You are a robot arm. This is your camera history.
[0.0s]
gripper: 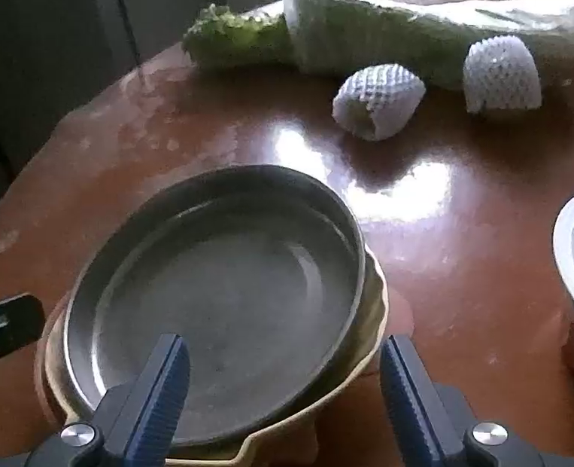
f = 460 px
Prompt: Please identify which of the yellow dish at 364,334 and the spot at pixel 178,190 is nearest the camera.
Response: The yellow dish at 364,334

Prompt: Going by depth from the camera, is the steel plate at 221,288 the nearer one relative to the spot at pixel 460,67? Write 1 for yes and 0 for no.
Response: 1

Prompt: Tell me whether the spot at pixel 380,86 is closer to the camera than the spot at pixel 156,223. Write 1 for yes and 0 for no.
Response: 0

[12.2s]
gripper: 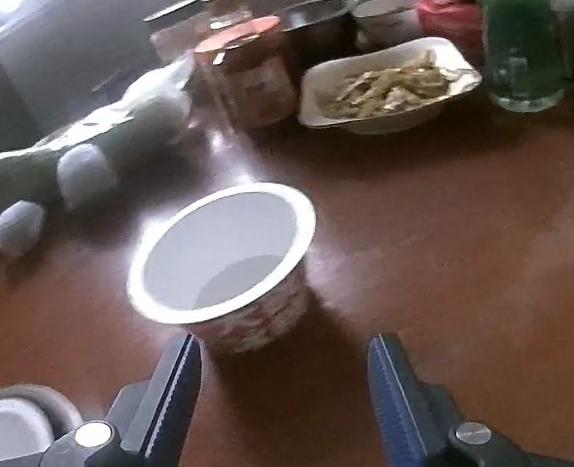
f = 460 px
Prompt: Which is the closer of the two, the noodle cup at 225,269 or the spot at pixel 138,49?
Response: The noodle cup at 225,269

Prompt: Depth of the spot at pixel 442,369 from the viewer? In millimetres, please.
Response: Approx. 209 mm

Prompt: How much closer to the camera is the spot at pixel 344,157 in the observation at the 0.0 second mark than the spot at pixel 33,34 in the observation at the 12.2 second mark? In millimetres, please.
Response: 933 mm

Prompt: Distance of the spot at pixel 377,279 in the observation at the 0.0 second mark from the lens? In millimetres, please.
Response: Approx. 167 mm

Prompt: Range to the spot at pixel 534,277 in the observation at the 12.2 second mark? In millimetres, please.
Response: Approx. 228 mm

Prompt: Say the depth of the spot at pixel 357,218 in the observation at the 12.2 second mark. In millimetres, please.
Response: Approx. 318 mm

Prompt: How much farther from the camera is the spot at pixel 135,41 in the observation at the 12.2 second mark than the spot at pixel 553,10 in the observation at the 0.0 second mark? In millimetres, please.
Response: 1015 mm

